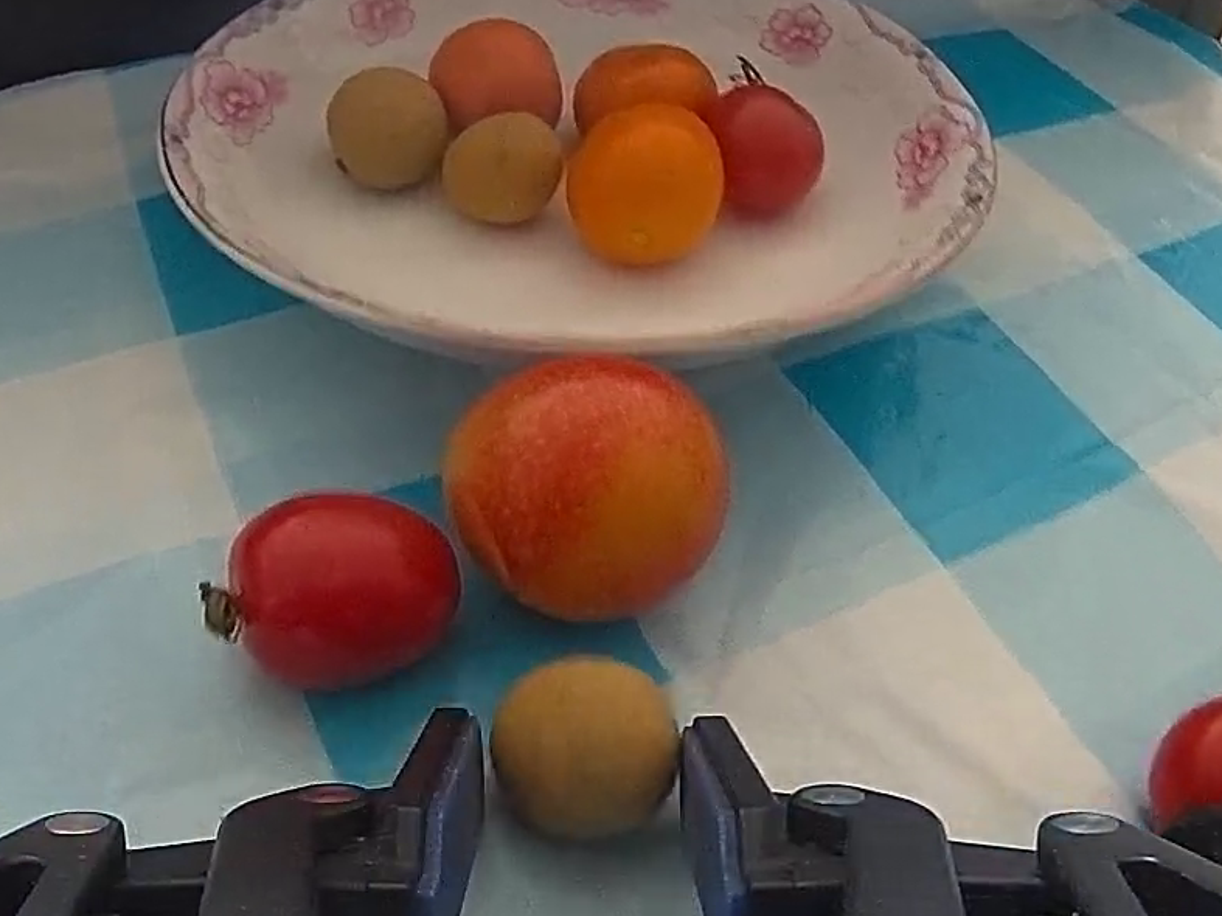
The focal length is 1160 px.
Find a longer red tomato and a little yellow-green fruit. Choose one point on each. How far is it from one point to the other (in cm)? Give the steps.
Longer red tomato: at (343, 582), depth ≈ 16.7 cm
Little yellow-green fruit: at (584, 744), depth ≈ 15.1 cm
Gap across the image ≈ 4.1 cm
Depth gap = 16.7 − 15.1 = 1.6 cm
Straight-line distance = √(gap across the image² + depth gap²) = √(4.1² + 1.6²) = 4.4 cm
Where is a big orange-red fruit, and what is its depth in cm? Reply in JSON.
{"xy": [589, 485], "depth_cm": 16.7}
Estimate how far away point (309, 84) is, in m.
0.278
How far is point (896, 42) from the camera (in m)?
0.276
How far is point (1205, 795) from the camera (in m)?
0.153
